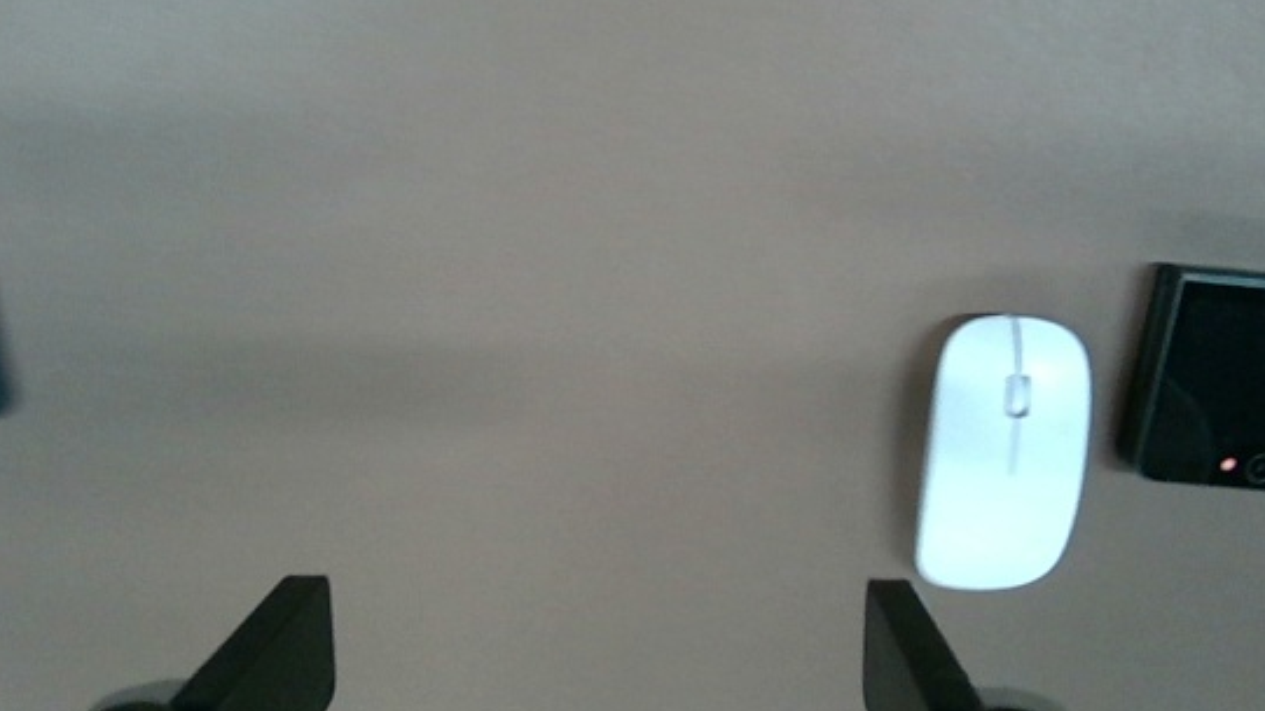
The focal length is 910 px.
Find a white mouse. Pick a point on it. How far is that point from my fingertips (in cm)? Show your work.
Where the fingertips would meet: at (598, 628), depth ≈ 16.4 cm
White mouse: at (1008, 429), depth ≈ 33.2 cm
Forward = object depth - fingertip depth = 33.2 - 16.4 = 16.8 cm
Right of the fingertips ≈ 14.0 cm
Down from the fingertips ≈ -1.0 cm
Total distance = √(forward² + right² + down²) = √(16.8² + 14.0² + (-1.0)²) = 21.9 cm
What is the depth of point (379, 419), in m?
0.352
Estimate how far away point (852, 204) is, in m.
0.335
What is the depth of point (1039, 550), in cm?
34.7
